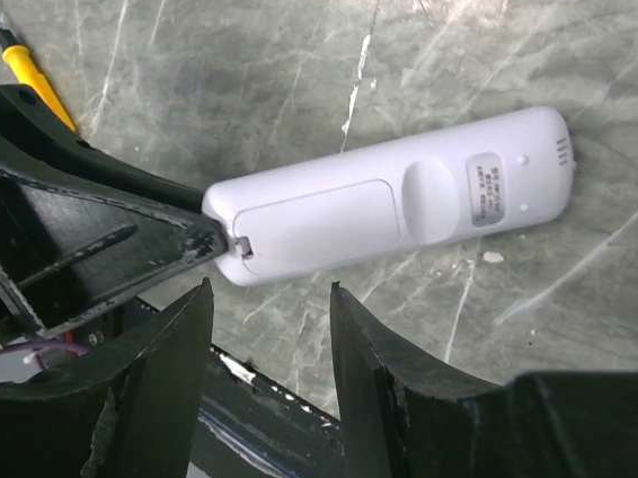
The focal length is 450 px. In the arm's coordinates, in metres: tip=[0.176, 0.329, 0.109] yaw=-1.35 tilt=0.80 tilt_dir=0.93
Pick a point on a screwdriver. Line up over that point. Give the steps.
Screwdriver: pixel (15, 55)
Going straight down, the gripper lands at: (315, 268)
Gap right in the picture ≈ -0.287 m
Gap up in the picture ≈ 0.096 m
Picture right, in the arm's axes = (cos(yaw), sin(yaw)) = (cos(-1.35), sin(-1.35)) = (0.219, -0.976)
Picture up, in the arm's axes = (-sin(yaw), cos(yaw)) = (0.976, 0.219)
Move = gap right * picture right + gap up * picture up = -0.287 * (0.219, -0.976) + 0.096 * (0.976, 0.219) = (0.031, 0.301) m
Target = tip + move = (0.176, 0.329) + (0.031, 0.301) = (0.207, 0.630) m
Length of the move = sqrt(0.031^2 + 0.301^2) = 0.303 m
Lined up already (within 0.02 m)? 0.303 >= 0.02, so no
